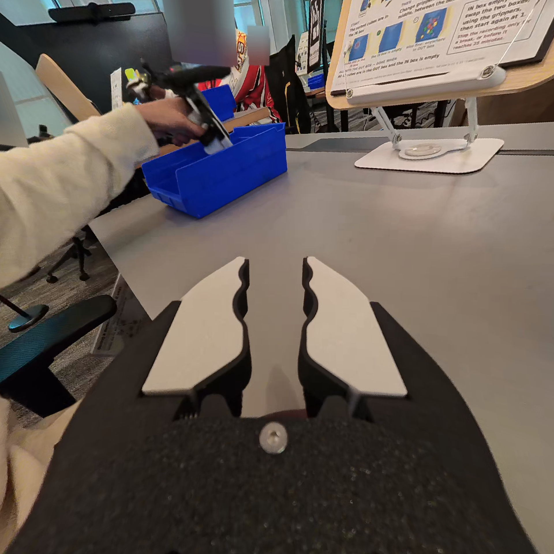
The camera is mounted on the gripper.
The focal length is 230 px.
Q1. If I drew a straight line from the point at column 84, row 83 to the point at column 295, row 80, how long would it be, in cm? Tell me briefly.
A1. That's roughly 296.1 centimeters.

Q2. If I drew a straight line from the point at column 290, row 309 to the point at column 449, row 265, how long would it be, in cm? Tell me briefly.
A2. That's roughly 17.1 centimeters.

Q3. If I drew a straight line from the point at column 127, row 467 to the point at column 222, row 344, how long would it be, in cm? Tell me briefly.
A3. That's roughly 3.5 centimeters.

